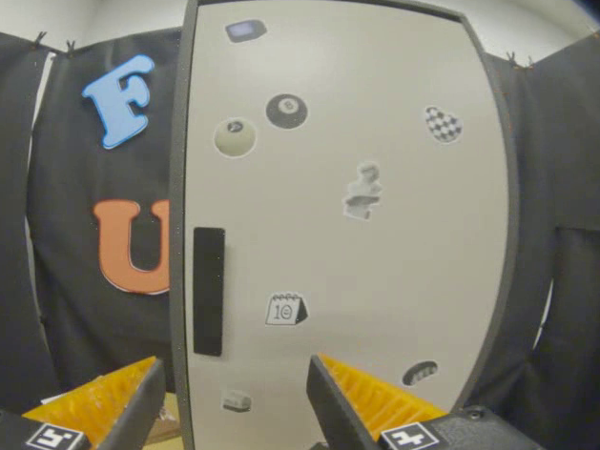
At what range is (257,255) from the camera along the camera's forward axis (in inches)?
12.40

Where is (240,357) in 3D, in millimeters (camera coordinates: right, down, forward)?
(-61, 173, 320)

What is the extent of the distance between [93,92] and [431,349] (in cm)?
121.7

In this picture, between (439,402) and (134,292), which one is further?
(134,292)

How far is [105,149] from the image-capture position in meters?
0.822

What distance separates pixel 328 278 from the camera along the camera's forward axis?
31.5 cm

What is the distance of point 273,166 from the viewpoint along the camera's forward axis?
0.312 meters

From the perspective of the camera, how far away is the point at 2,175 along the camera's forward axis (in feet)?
2.094

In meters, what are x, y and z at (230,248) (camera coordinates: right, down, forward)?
(-0.071, 0.027, 0.315)

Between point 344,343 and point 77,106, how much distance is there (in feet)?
3.725

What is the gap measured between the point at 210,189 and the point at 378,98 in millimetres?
214

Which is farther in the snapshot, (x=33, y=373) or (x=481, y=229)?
(x=33, y=373)

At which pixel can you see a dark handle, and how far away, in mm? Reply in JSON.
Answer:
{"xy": [208, 291], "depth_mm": 313}

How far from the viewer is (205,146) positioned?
313 mm

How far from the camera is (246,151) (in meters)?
0.312

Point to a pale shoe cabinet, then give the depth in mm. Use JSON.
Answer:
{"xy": [343, 237], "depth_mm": 313}

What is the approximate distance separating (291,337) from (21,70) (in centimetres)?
128.0

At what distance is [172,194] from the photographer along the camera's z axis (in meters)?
0.316
